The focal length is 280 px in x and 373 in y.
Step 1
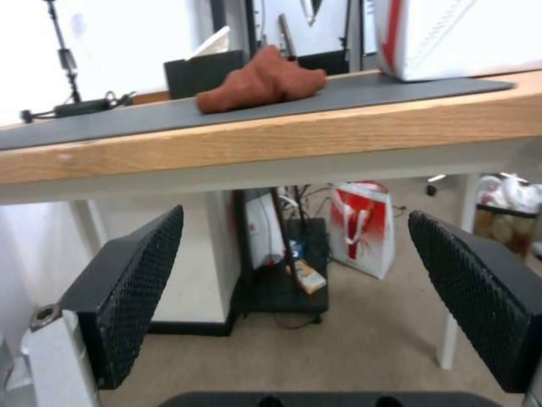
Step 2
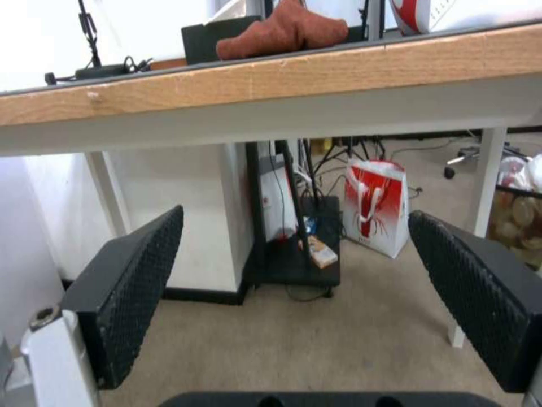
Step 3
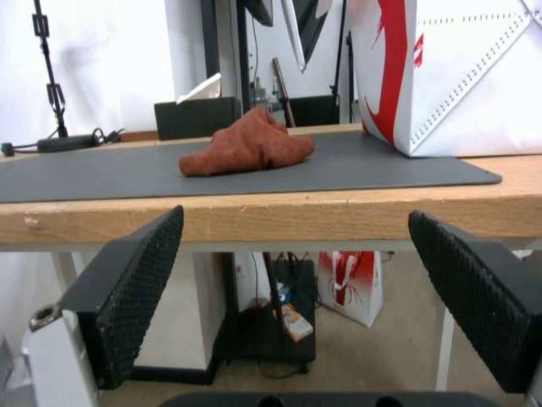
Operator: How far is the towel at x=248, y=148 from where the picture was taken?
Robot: 12.4in
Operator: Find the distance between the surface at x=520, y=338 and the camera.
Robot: 2.9in
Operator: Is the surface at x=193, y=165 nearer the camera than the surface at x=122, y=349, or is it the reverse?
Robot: The surface at x=122, y=349
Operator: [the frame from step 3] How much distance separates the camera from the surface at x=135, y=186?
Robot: 12.1in
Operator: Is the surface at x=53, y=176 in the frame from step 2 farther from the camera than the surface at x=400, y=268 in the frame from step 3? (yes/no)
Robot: No
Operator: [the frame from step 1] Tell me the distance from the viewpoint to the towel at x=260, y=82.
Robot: 12.7in
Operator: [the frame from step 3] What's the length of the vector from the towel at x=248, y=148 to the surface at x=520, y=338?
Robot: 10.6in
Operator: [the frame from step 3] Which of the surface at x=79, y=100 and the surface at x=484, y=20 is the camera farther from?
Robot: The surface at x=79, y=100
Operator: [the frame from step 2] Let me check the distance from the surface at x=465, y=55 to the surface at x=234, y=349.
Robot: 38.5in
